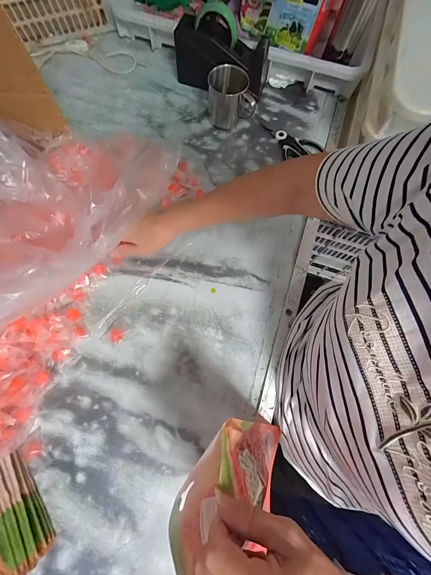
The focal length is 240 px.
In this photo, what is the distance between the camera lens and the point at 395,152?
0.730 ft

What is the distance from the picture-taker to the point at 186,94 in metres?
0.580

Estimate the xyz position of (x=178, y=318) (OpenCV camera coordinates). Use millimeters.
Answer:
(-64, 54, 415)

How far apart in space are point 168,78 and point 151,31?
0.104m

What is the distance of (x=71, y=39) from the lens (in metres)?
0.598

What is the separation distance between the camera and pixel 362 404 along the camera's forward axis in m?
0.224

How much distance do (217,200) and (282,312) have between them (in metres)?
0.218

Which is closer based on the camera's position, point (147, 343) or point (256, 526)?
point (256, 526)

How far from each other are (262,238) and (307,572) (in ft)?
1.383

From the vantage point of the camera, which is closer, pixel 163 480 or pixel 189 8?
pixel 163 480

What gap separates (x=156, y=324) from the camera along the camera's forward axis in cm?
41.0

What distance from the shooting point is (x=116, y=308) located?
1.359 ft

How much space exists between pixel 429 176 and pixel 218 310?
0.311 metres

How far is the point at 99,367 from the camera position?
38.3 cm

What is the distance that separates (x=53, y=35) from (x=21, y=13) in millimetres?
63

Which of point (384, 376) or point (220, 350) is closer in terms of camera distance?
point (384, 376)

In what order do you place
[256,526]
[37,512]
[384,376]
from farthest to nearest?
[37,512] → [384,376] → [256,526]

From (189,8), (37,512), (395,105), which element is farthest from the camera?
(189,8)

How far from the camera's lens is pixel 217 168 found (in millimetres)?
515

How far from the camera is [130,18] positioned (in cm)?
57.0

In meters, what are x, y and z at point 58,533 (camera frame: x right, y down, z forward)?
(-0.209, 0.328, 0.320)

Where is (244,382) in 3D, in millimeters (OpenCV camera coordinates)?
(47, 153, 387)

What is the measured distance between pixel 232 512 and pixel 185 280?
319 millimetres
